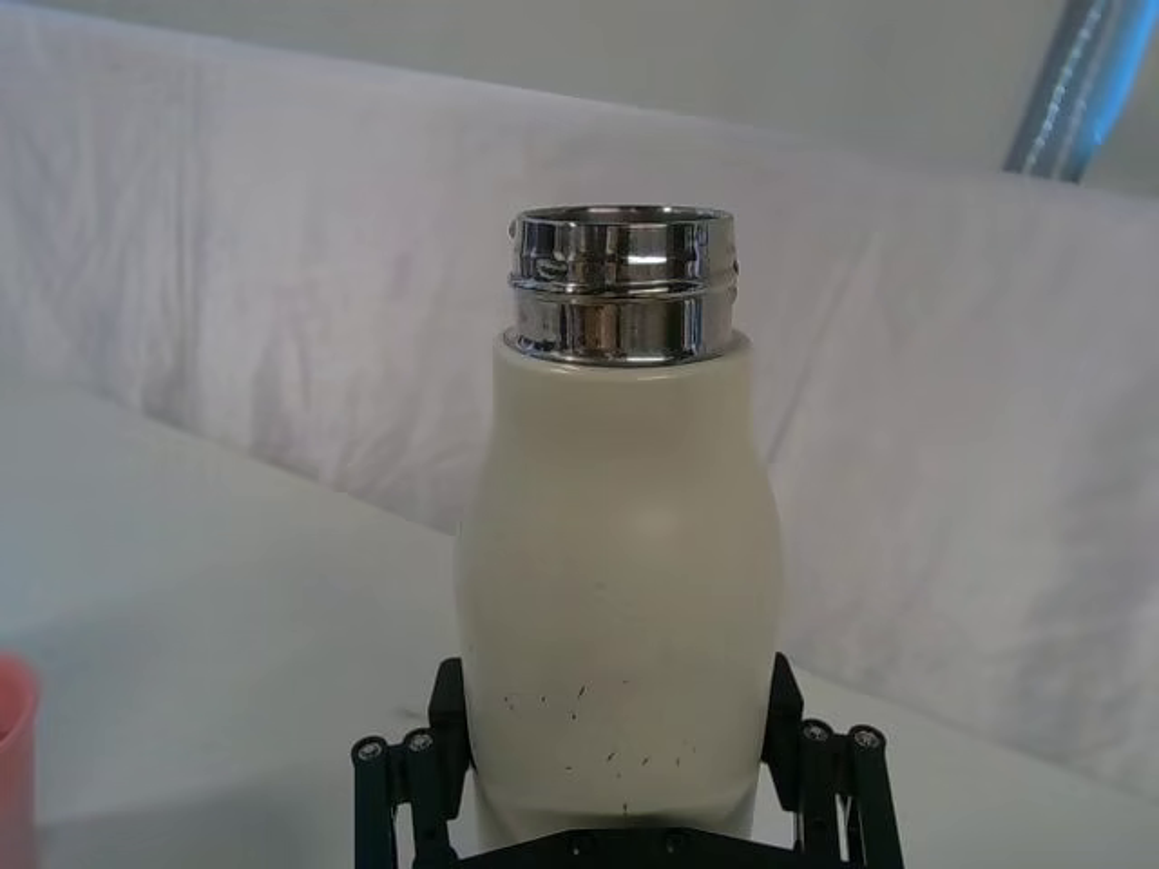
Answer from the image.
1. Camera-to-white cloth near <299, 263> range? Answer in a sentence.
It's roughly 59.0 cm from the lens.
